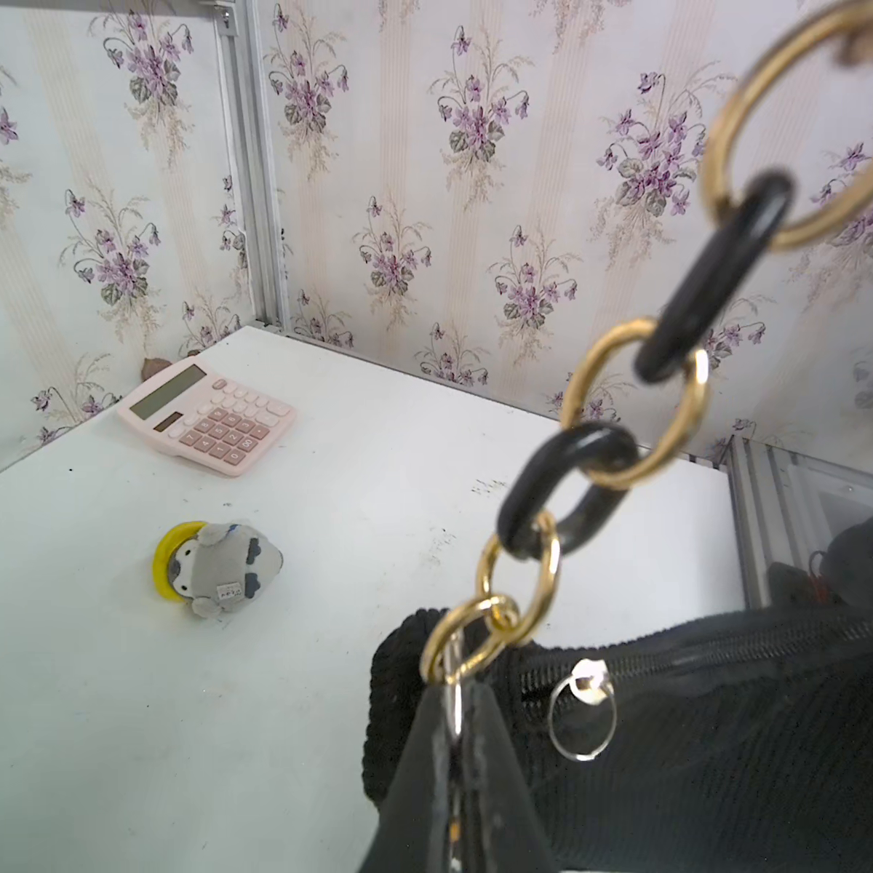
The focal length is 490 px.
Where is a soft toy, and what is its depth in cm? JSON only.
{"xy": [215, 561], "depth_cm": 35.8}
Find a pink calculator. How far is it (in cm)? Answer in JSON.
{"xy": [201, 416], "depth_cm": 53.5}
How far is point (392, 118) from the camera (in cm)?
63.1
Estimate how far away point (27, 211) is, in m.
0.476
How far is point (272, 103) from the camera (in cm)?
66.6
